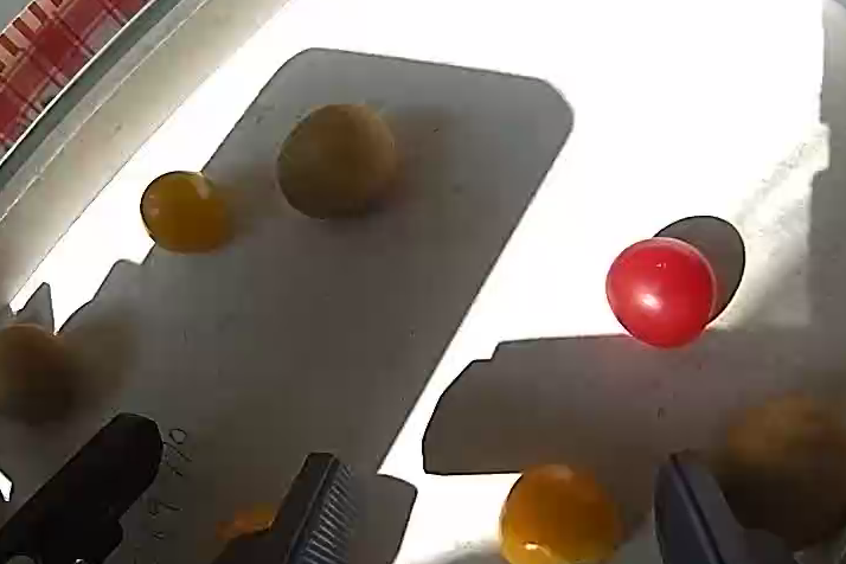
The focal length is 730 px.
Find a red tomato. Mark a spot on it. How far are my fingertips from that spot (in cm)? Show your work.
Where the fingertips would meet: pixel (507, 488), depth ≈ 12.9 cm
Red tomato: pixel (660, 288), depth ≈ 13.2 cm
Ahead = object depth - fingertip depth = 13.2 - 12.9 = 0.3 cm
Right of the fingertips ≈ 2.8 cm
Down from the fingertips ≈ -3.6 cm
Straight-line distance = √(ahead² + right² + down²) = √(0.3² + 2.8² + (-3.6)²) = 4.6 cm
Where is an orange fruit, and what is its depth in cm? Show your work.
Pixel: (562, 524)
Edges: (499, 524), (619, 512)
Apparent size = √((619 - 499)² + (524 - 512)²) = 121 px
Real size ≈ 2.1 cm
Depth = focal length · real size / apparent size = 730 · 2.1 / 121 = 12.7 cm
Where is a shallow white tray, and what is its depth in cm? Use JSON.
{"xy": [608, 26], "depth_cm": 18.1}
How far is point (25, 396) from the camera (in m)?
0.148
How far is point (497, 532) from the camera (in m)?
0.137
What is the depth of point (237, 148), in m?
0.187
